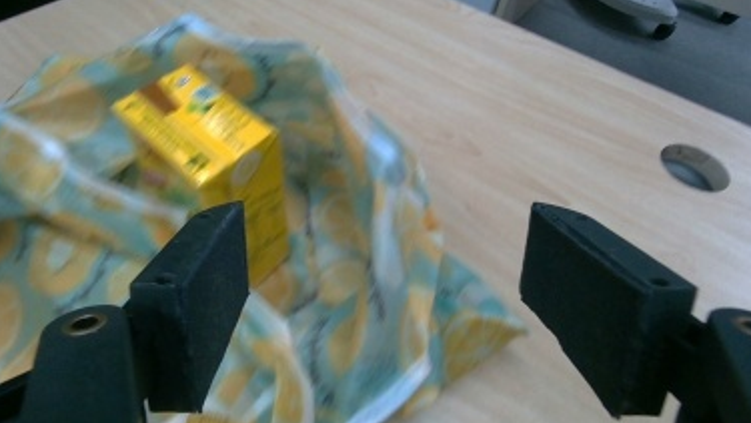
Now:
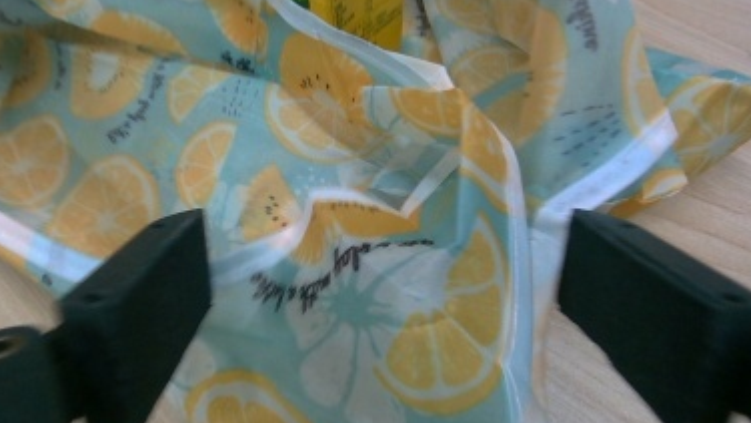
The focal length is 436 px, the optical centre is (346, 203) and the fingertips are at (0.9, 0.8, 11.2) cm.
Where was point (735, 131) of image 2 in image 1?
[491, 343]
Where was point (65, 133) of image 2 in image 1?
[21, 300]
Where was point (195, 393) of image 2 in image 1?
out of view
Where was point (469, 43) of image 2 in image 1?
[334, 256]
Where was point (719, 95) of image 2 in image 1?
[476, 324]
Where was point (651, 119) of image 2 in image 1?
[416, 360]
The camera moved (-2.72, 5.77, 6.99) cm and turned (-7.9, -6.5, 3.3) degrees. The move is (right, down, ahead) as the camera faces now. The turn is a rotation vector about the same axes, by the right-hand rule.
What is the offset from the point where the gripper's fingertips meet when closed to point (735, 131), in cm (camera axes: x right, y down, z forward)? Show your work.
In image 1: (491, 343)
Lens distortion: small
Corrected for the turn = (491, 343) rotated by (7.9, 6.5, -3.3) degrees = (549, 274)
Shift in x = 549 - 735 = -186 px
Pixels from centre = 549 - 346 = 203 px
Depth = (focal length * move right - pixels from centre * move ahead) / shift = (436 * (-2.72) - 203 * 6.99) / (-186) = (-1185.92 - 1418.97) / (-186) = -2604.89 / (-186) = 14.0 cm
Right of the camera = (x - centre x) * depth / focal length = (735 - 346) * 14.0 / 436 = 12.5 cm
Down from the camera = (y - centre y) * depth / focal length = (131 - 203) * 14.0 / 436 = -2.3 cm
Offset = (right, down, depth) - fingertips = (12.5, -2.3, 14.0) - (0.9, 0.8, 11.2) = (11.6, -3.1, 2.8) cm
Would closing now pinch that exact spot? no
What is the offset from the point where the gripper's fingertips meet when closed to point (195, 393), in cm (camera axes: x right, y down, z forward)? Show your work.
In image 1: out of view, so can't triangulate
Depth by eye ~ 10.3 cm
Right of the camera = (x - centre x) * depth / focal length = (195 - 346) * 10.3 / 436 = -3.6 cm
Down from the camera = (y - centre y) * depth / focal length = (393 - 203) * 10.3 / 436 = 4.5 cm
Offset = (right, down, depth) - fingertips = (-3.6, 4.5, 10.3) - (0.9, 0.8, 11.2) = (-4.5, 3.7, -0.9) cm
Would closing now pinch that exact spot? no
